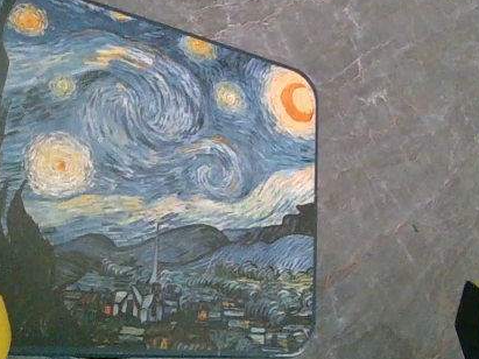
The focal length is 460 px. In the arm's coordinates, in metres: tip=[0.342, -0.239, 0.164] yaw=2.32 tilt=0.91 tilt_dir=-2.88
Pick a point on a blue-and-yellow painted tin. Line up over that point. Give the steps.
Blue-and-yellow painted tin: pixel (103, 157)
Spot straight below the gripper: (120, 299)
Offset right in the picture ≈ -0.010 m
Offset up in the picture ≈ 0.048 m
Picture right, in the arm's axes = (cos(yaw), sin(yaw)) = (cos(2.32), sin(2.32)) = (-0.681, 0.732)
Picture up, in the arm's axes = (-sin(yaw), cos(yaw)) = (-0.732, -0.681)
Move = offset right · picture right + offset up · picture up = -0.010 · (-0.681, 0.732) + 0.048 · (-0.732, -0.681) = (-0.028, -0.040) m
Target = tip + move = (0.342, -0.239) + (-0.028, -0.040) = (0.314, -0.279) m
Distance to move = √((-0.028)² + (-0.040)²) = 0.049 m
Lined up before moving (within 0.02 m)? 0.049 ≥ 0.02, so no
